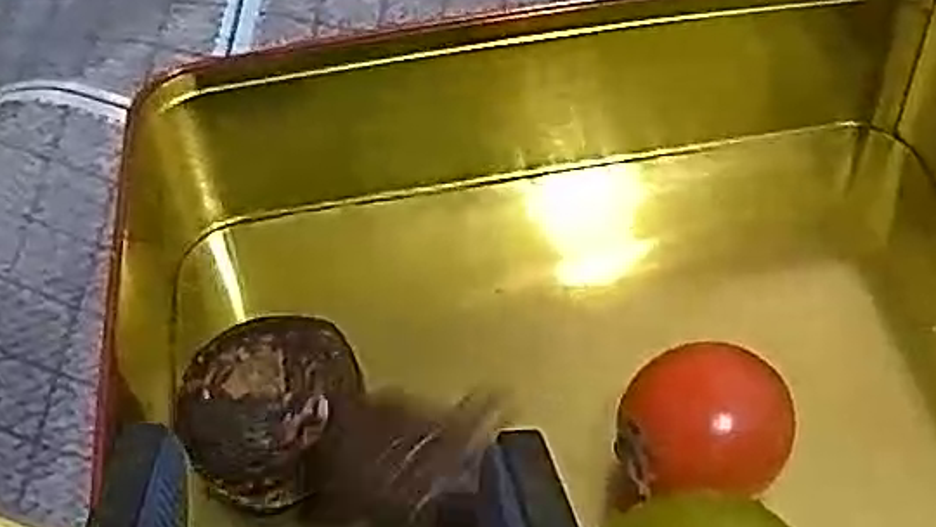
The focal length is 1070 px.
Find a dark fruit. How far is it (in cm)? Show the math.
Pixel: (257, 403)
Edge pixels: (216, 489), (308, 316)
Size in the image = √((308 − 216)² + (489 − 316)²) = 196 px
Real size ≈ 3.6 cm
Depth = focal length × real size / size in the image = 1070 × 3.6 / 196 = 19.7 cm
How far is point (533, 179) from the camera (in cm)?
23.6
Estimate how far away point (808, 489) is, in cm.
17.8
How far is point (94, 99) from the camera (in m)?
0.251
